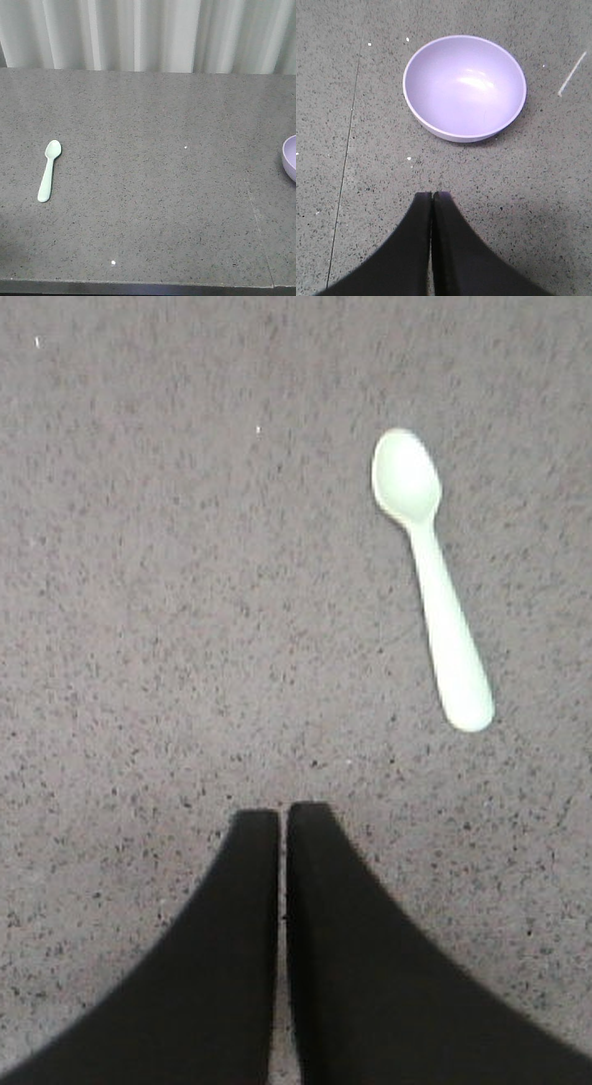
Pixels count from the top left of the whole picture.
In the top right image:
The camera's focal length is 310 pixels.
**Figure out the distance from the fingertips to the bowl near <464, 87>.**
27.7 cm

